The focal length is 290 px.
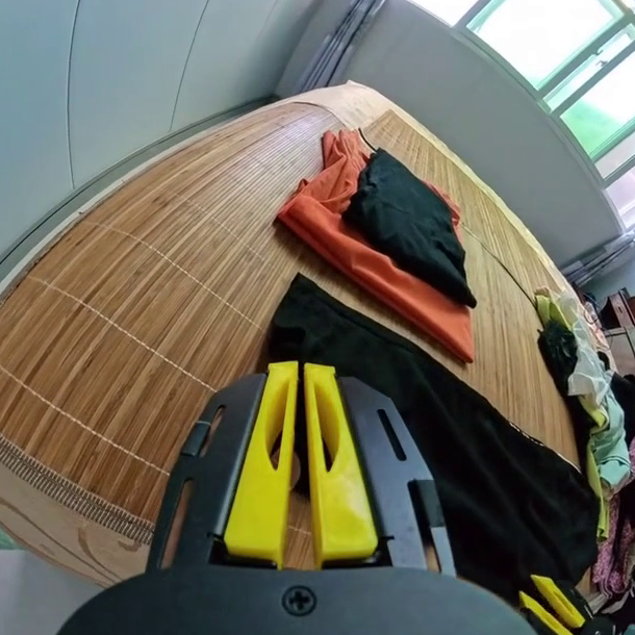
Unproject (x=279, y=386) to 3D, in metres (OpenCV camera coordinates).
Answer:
(-0.014, 0.025, 0.105)

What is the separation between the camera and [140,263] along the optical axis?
20.6 centimetres

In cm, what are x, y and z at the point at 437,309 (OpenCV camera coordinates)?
(17.1, -1.5, 40.3)

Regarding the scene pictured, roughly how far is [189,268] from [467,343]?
378mm

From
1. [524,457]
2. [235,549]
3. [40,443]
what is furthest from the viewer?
[524,457]

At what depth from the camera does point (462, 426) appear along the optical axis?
1.062ft

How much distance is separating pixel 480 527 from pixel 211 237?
0.43 metres

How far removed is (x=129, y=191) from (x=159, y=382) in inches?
7.73

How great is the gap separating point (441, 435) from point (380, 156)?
473mm

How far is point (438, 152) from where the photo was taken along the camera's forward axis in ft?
3.58

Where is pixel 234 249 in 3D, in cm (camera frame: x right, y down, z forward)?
(-7.7, -6.6, 27.1)

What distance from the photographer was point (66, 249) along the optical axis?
0.604 ft

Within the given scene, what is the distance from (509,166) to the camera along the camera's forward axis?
5.814 ft

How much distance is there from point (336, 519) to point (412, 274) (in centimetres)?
38.2

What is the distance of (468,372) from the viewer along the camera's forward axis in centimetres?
39.5

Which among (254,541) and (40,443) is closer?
(254,541)

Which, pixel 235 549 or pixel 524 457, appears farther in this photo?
pixel 524 457

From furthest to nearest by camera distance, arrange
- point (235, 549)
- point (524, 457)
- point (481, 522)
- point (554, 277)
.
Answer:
1. point (554, 277)
2. point (524, 457)
3. point (481, 522)
4. point (235, 549)

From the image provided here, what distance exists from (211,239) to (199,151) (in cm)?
15.1

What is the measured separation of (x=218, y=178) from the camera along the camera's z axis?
0.30m

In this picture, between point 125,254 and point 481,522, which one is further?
point 481,522

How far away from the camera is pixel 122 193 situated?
0.778ft

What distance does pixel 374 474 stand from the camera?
0.232 ft
